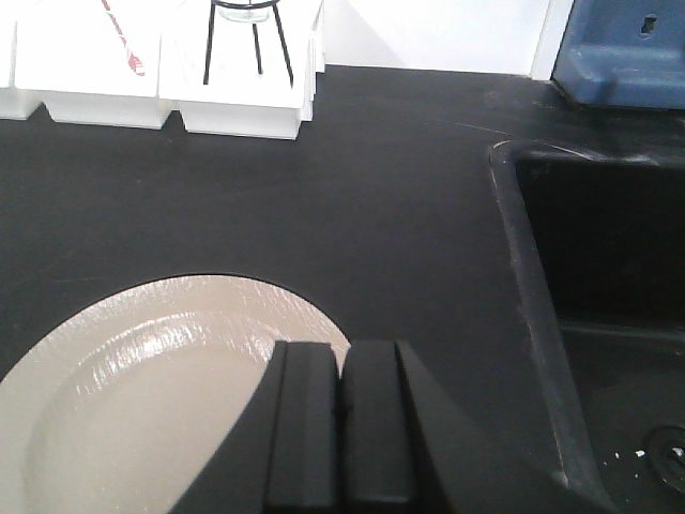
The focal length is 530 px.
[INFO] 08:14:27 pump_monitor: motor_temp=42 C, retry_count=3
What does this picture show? A gripper is held over a dark countertop with a pale round plate on it, next to a black recessed basin.
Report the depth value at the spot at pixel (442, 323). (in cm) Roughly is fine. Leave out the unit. 41
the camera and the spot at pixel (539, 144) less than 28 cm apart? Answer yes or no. no
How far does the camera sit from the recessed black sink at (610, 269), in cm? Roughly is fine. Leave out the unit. 69
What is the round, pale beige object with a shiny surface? A plate
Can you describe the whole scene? A black countertop fills most of the view, with a beige plate at the lower left and a dark sink set into the right side. White bins line the back edge, one with a thin-legged black stand in or on it, and a blue plastic object sits in the back right corner. Dark gripper fingers reach in from the bottom.
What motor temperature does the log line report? The log line reports a motor temperature of 42 C.
